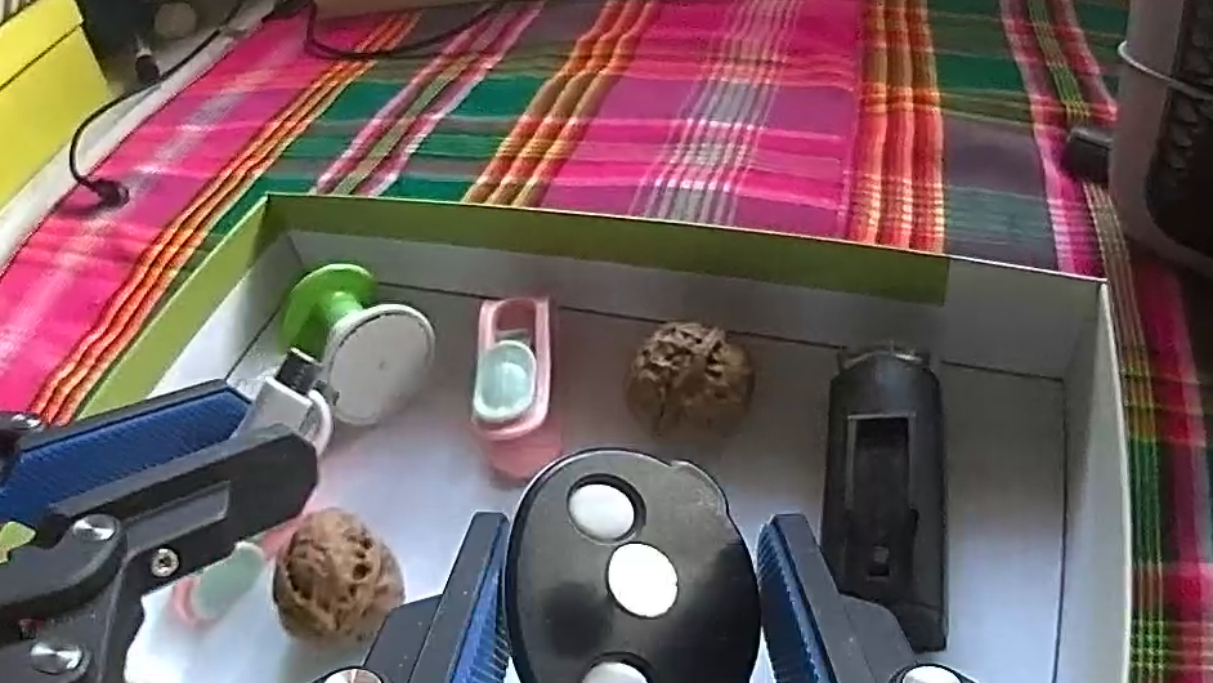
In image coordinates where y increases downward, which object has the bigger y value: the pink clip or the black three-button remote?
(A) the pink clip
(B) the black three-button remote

(B) the black three-button remote

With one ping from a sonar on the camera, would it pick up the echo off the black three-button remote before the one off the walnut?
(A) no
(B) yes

(B) yes

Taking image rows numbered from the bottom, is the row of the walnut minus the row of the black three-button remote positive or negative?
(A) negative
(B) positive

(B) positive

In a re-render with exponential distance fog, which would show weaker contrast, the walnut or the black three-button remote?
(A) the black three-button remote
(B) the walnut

(B) the walnut

